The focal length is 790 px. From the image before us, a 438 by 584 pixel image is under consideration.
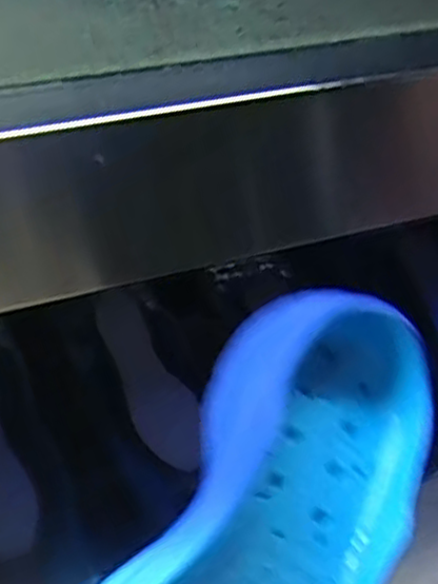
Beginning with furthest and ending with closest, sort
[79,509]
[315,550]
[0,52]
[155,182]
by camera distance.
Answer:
[155,182], [79,509], [0,52], [315,550]

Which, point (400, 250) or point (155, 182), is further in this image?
point (400, 250)

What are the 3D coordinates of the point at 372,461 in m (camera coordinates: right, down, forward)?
(0.056, 0.062, 0.289)

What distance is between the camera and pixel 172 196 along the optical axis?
0.790 meters

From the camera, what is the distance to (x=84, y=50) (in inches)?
16.55

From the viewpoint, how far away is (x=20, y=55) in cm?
41.1

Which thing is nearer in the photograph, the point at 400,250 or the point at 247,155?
the point at 247,155

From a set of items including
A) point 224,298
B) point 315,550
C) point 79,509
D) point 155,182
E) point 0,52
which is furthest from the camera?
point 224,298

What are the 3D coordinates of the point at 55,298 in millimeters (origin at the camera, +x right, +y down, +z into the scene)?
(-174, 7, 832)

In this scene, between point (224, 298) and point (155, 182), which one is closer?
point (155, 182)

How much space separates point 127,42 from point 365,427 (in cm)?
25.2

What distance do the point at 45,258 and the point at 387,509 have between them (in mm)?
606

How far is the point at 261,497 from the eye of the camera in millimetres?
256

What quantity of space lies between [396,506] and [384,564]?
0.072ft

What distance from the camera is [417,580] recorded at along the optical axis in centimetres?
67.6

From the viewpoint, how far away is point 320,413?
0.933ft

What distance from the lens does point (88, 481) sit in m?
0.706

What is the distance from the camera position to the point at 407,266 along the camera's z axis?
102.6cm

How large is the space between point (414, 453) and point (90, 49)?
268 mm

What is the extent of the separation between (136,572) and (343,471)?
0.290 ft

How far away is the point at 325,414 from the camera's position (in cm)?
28.6

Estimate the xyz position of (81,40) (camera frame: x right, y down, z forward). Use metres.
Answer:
(-0.074, -0.134, 0.429)

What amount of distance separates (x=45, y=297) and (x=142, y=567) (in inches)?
24.66
